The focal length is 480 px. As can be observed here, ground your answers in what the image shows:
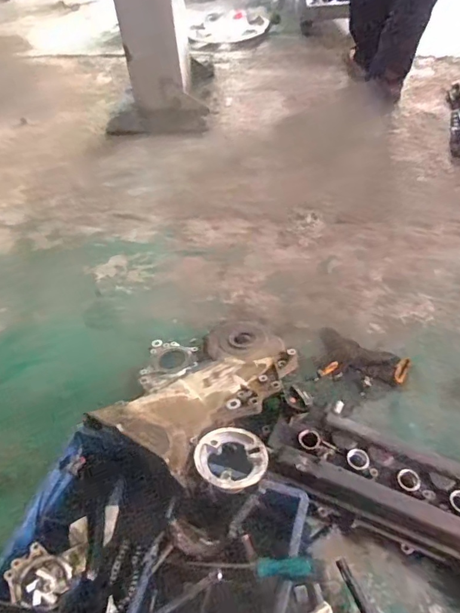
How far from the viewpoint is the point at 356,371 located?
989mm

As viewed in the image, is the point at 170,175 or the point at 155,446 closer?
the point at 155,446

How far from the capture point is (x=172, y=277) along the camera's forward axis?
121.7 centimetres

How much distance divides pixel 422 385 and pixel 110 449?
64.8cm

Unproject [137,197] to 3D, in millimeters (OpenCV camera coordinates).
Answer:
(-303, -353, 1581)

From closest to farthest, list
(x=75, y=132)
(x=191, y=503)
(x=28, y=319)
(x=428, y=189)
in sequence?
(x=191, y=503)
(x=28, y=319)
(x=428, y=189)
(x=75, y=132)

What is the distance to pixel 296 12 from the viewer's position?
1953 millimetres

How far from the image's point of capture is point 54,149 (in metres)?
1.675

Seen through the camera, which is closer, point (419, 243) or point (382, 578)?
point (382, 578)

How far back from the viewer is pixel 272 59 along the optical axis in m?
1.962

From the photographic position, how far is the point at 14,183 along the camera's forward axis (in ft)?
5.175

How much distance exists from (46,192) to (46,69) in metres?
0.900

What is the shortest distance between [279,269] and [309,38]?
1205 millimetres

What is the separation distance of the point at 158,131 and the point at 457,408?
1285 mm

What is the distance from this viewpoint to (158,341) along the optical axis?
41.60 inches

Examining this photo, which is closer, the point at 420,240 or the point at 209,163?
the point at 420,240

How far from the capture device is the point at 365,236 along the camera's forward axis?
4.326 ft

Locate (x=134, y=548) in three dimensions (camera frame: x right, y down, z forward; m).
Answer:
(-0.148, 0.377, 0.728)

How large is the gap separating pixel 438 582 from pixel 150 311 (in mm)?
787

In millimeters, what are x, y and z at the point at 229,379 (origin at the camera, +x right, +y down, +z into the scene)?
(0, 143, 920)

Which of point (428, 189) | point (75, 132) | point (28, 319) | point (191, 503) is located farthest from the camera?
point (75, 132)

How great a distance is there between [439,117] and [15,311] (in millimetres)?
1480

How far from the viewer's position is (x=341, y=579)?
76.1 cm
